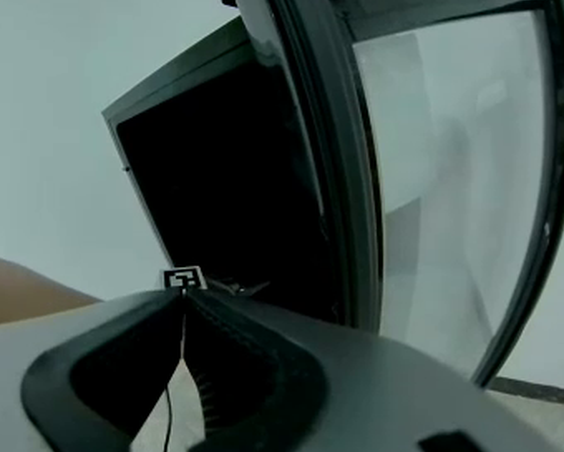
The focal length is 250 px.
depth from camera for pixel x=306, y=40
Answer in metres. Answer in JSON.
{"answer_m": 0.081}
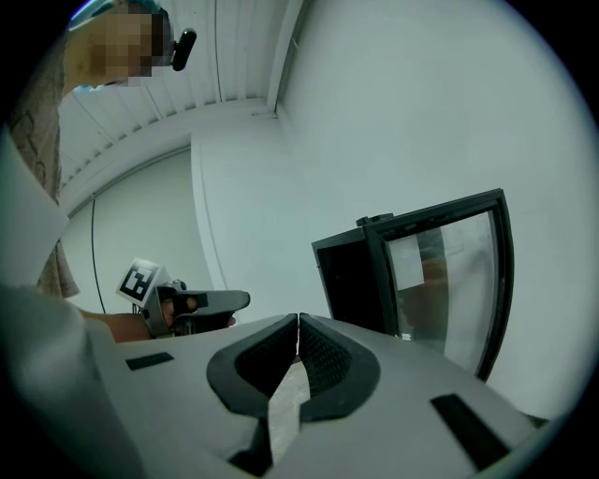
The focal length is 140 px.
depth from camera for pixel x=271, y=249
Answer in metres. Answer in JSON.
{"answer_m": 1.213}
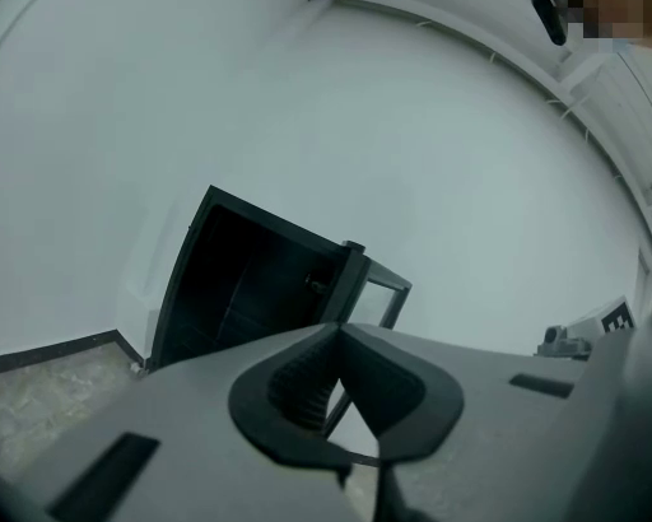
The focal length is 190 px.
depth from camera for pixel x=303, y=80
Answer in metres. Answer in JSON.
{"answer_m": 0.780}
